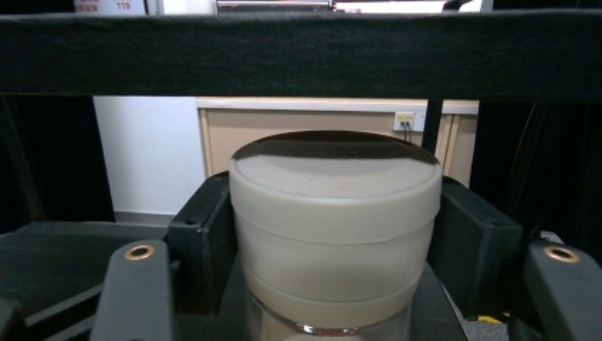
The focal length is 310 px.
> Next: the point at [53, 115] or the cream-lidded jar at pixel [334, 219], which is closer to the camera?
The cream-lidded jar at pixel [334, 219]
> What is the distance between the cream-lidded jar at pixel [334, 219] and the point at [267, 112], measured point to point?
Approx. 56.7 inches
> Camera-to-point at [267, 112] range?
Approx. 57.7 inches
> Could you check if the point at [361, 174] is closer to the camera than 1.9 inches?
Nope
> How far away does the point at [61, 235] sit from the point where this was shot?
Approx. 11.7 inches
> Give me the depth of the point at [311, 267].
Approx. 2.6 inches
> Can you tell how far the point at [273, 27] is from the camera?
Approx. 2.2 inches
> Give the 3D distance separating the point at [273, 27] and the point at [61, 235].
Approx. 13.5 inches
